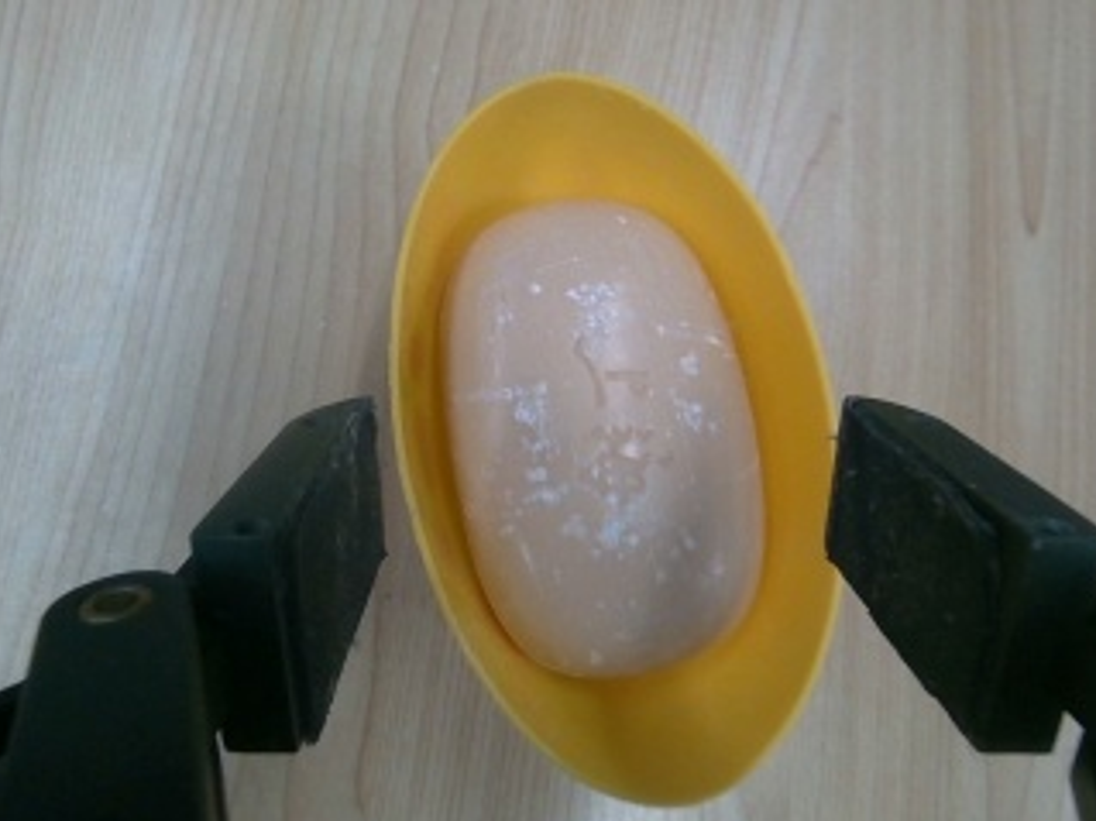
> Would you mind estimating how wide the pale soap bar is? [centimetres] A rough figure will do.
Maybe 6 cm.
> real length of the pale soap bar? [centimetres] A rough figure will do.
I make the pale soap bar about 9 cm.
